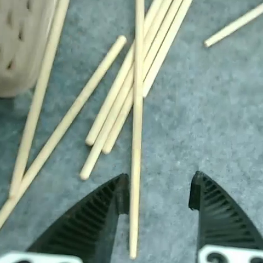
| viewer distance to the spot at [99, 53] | 6.3 inches |
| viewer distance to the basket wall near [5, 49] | 4.5 inches |
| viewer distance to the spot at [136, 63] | 6.3 inches |
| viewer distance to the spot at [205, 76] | 6.5 inches |
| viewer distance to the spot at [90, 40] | 6.3 inches |
